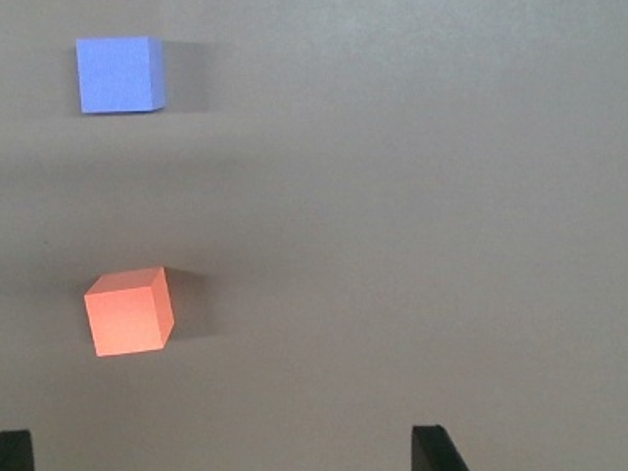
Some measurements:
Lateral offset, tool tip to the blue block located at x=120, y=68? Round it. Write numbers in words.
Ten centimetres left
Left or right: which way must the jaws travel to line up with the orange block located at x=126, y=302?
Left
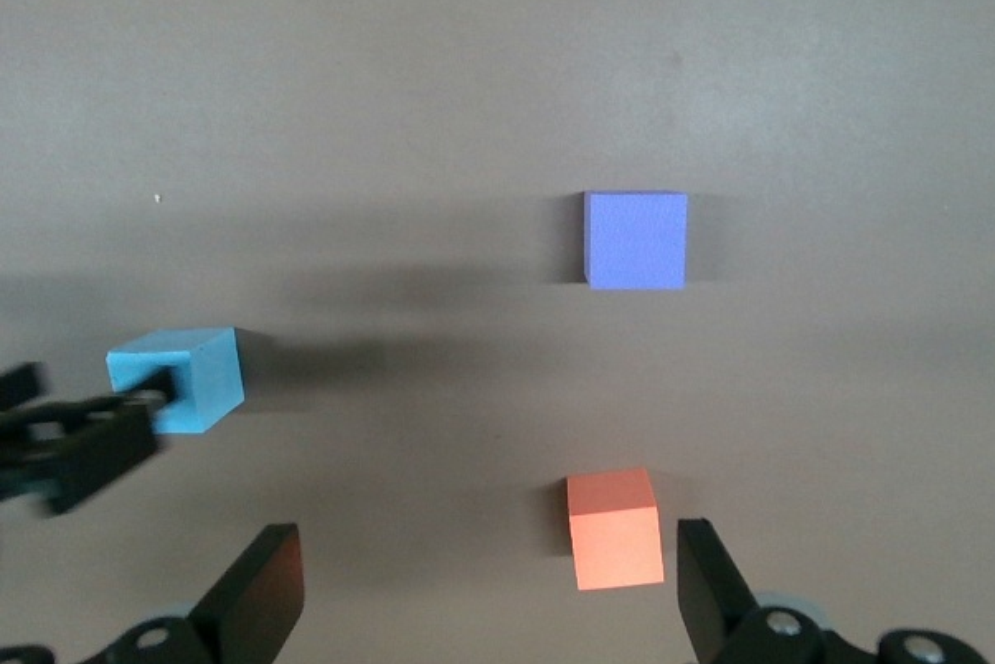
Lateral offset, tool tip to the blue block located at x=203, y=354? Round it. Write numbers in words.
Twenty-one centimetres left
